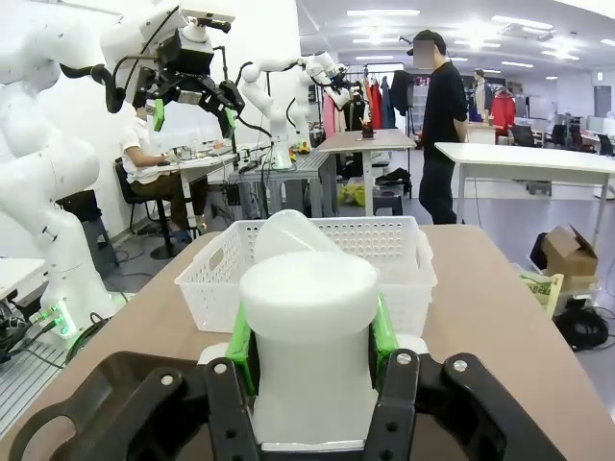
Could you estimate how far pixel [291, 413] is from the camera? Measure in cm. 12.2 centimeters
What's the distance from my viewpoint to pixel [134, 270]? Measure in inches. 105.0 inches
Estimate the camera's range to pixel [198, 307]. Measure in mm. 390 millimeters
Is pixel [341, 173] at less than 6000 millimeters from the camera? yes
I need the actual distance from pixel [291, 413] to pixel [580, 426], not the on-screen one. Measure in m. 0.275 meters
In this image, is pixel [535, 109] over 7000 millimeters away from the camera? no
